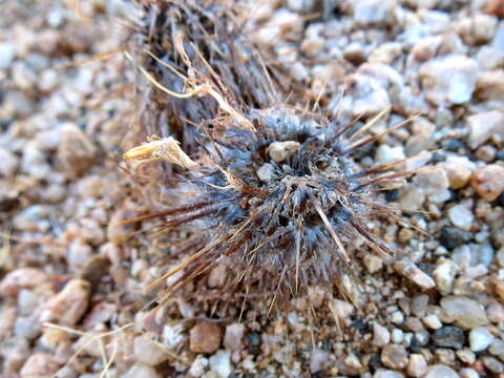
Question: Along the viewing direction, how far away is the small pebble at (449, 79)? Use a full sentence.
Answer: The camera is separated from the small pebble at (449, 79) by 109mm.

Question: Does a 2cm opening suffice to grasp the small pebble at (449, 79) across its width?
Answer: yes

